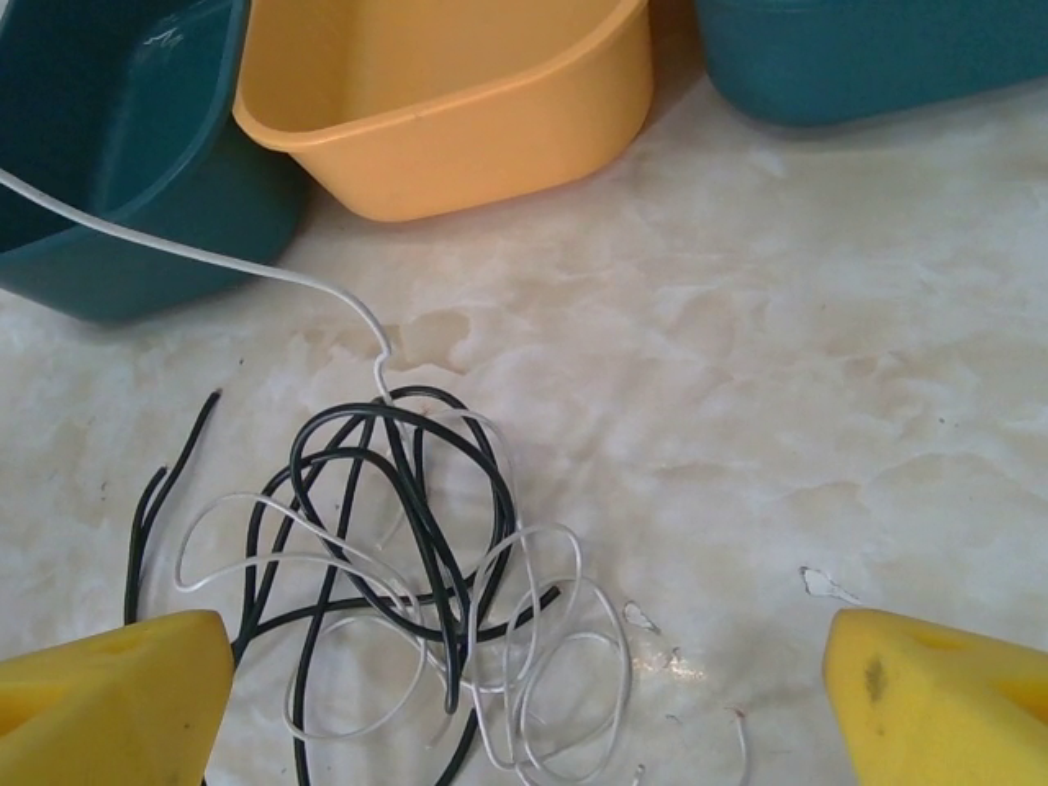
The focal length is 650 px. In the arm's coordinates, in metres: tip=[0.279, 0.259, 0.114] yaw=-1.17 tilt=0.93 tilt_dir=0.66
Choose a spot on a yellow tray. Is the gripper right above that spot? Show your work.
Yellow tray: at (423, 107)
Spot straight below the gripper: (646, 667)
Error right in the picture ~ -0.045 m
Error up in the picture ~ 0.163 m
Picture right, in the arm's axes = (cos(yaw), sin(yaw)) = (cos(-1.17), sin(-1.17)) = (0.390, -0.921)
Picture up, in the arm's axes = (-sin(yaw), cos(yaw)) = (0.921, 0.390)
Move = error right * picture right + error up * picture up = -0.045 * (0.390, -0.921) + 0.163 * (0.921, 0.390) = (0.133, 0.105) m
New position = tip + move = (0.279, 0.259) + (0.133, 0.105) = (0.412, 0.364) m
Length of the move = sqrt(0.133**2 + 0.105**2) = 0.169 m
Lined up (within 0.02 m)? 0.169 >= 0.02, so no
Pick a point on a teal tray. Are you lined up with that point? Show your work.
Teal tray: at (118, 89)
Spot straight below the gripper: (646, 667)
Error right in the picture ~ -0.280 m
Error up in the picture ~ 0.320 m
Picture right, in the arm's axes = (cos(yaw), sin(yaw)) = (cos(-1.17), sin(-1.17)) = (0.390, -0.921)
Picture up, in the arm's axes = (-sin(yaw), cos(yaw)) = (0.921, 0.390)
Move = error right * picture right + error up * picture up = -0.280 * (0.390, -0.921) + 0.320 * (0.921, 0.390) = (0.186, 0.383) m
New position = tip + move = (0.279, 0.259) + (0.186, 0.383) = (0.465, 0.642) m
Length of the move = sqrt(0.186**2 + 0.383**2) = 0.426 m
Lined up (within 0.02 m)? 0.426 >= 0.02, so no
